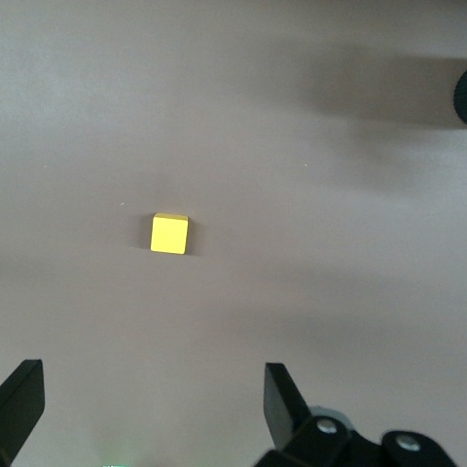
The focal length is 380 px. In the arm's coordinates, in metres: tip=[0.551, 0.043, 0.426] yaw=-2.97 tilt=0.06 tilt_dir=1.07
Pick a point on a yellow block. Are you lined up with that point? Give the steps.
Yellow block: pixel (170, 228)
Spot straight below the gripper: (182, 232)
Offset right in the picture ≈ -0.017 m
Offset up in the picture ≈ 0.007 m
Picture right, in the arm's axes = (cos(yaw), sin(yaw)) = (cos(-2.97), sin(-2.97)) = (-0.985, -0.171)
Picture up, in the arm's axes = (-sin(yaw), cos(yaw)) = (0.171, -0.985)
Move = offset right · picture right + offset up · picture up = -0.017 · (-0.985, -0.171) + 0.007 · (0.171, -0.985) = (0.018, -0.004) m
New position = tip + move = (0.551, 0.043) + (0.018, -0.004) = (0.569, 0.039) m
Length of the move = √(0.018² + (-0.004)²) = 0.018 m
Lined up (within 0.02 m)? 0.018 < 0.02, so yes
